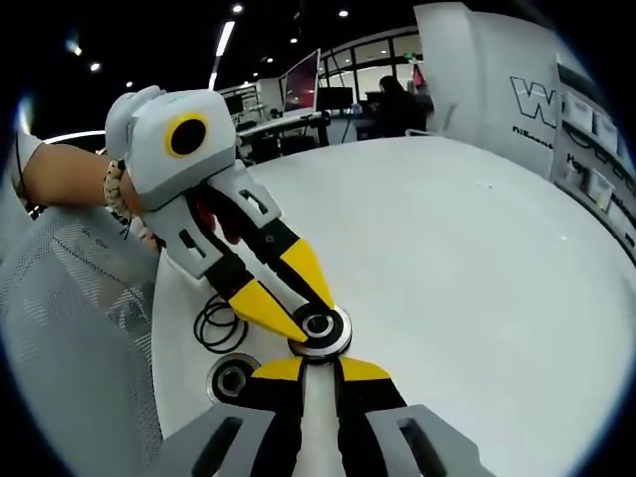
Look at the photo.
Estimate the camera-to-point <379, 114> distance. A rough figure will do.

It's roughly 1621 mm from the lens.

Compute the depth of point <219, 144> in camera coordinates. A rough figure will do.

Roughly 106 mm from the viewpoint.

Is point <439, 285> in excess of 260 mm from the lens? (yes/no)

no

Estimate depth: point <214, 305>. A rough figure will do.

Somewhere near 168 mm.

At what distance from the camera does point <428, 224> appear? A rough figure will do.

Looks like 234 mm.

